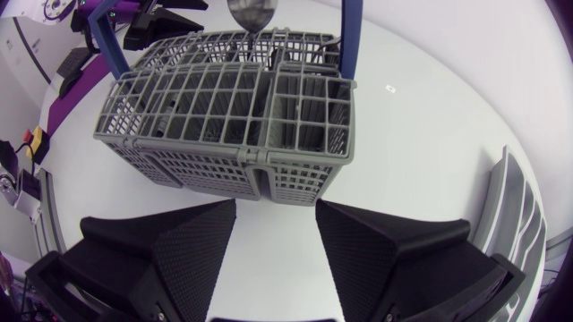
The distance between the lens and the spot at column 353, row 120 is 12.2 cm.
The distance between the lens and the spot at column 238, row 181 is 16.7 cm.
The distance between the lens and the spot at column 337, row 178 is 23.5 cm.
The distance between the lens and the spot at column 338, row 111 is 13.9 cm.
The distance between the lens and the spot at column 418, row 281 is 3.4 cm.
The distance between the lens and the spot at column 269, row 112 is 13.2 cm.
